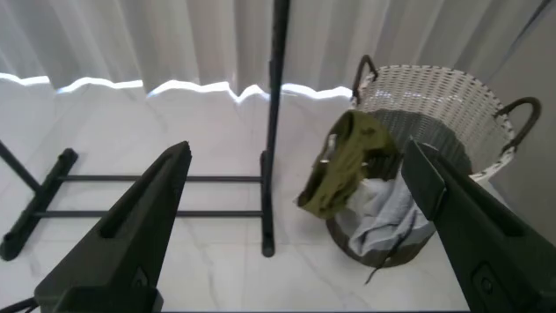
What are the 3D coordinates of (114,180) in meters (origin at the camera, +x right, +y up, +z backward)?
(-0.558, -0.081, -0.960)

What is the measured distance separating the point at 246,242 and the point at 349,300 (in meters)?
0.331

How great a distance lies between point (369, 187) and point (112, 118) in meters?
1.111

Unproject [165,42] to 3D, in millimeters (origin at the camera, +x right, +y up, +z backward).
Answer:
(-494, 500, -1239)

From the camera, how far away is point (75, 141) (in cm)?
107.3

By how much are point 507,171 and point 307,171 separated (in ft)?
2.436

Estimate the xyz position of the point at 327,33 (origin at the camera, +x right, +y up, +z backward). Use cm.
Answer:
(21.1, 51.9, -120.3)

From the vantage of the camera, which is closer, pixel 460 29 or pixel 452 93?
pixel 452 93

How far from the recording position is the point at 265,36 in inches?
47.01

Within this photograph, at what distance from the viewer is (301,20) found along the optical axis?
1166mm

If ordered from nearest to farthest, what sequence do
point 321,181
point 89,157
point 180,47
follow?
point 321,181 < point 89,157 < point 180,47

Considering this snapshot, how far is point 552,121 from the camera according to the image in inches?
36.04

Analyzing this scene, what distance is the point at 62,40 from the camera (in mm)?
1220

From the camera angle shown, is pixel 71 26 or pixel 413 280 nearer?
pixel 413 280

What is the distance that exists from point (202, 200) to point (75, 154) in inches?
20.37

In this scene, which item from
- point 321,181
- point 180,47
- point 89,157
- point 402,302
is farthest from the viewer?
point 180,47

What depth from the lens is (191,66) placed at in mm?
1317

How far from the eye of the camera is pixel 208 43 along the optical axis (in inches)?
48.81

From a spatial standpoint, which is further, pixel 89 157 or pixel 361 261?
pixel 89 157

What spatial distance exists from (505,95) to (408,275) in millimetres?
808

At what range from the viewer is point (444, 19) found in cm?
115.7

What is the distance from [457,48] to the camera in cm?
124.9

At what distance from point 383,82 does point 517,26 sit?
0.889m
